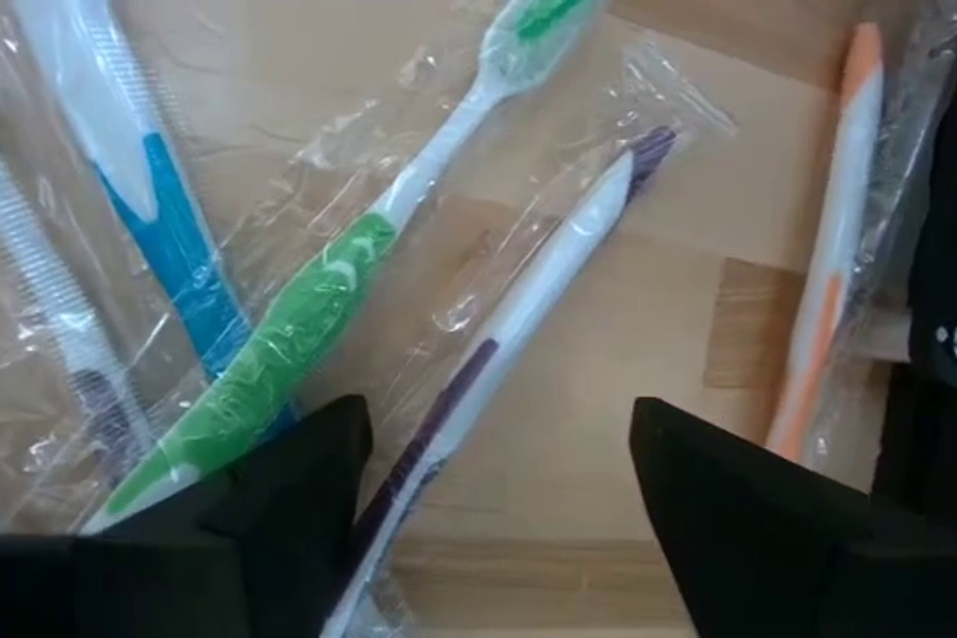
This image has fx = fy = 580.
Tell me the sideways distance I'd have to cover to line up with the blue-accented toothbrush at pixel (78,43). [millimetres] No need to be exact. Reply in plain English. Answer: Estimate: 67 mm left.
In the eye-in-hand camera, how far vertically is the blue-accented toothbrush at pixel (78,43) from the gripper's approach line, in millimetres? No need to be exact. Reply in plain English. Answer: 65 mm up.
